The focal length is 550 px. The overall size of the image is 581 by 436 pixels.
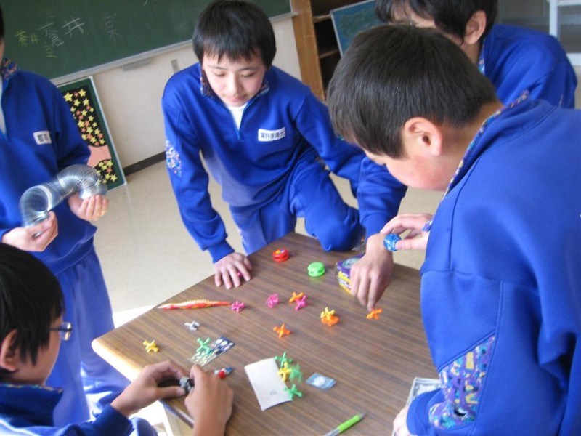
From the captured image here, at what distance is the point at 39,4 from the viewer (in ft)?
11.7

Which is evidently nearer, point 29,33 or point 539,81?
point 539,81

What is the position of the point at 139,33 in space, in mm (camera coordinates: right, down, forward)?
(-1135, -1380, 4109)

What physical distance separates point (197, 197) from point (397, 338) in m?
0.85

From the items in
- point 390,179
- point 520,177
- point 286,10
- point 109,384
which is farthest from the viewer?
point 286,10

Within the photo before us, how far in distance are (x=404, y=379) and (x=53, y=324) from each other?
0.63m

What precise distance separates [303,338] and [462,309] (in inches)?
19.6

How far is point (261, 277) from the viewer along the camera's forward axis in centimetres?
136

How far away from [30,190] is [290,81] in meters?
0.82

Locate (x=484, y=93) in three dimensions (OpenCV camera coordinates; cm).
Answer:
(27, -17, 75)

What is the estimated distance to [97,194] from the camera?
1.55 m

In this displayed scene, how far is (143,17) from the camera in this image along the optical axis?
4.11 m

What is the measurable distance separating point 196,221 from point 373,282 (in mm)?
733

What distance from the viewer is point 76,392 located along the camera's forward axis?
66.9 inches

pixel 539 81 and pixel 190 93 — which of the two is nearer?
pixel 539 81

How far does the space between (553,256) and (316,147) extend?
46.5 inches

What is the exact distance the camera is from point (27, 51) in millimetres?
3547

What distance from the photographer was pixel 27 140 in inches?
61.0

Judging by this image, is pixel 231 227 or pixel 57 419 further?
pixel 231 227

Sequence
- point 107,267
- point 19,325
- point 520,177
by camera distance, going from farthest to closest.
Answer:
1. point 107,267
2. point 19,325
3. point 520,177

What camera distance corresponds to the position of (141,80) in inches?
168

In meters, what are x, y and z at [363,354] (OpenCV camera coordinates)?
(0.14, 0.26, 1.02)

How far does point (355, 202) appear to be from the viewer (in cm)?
341
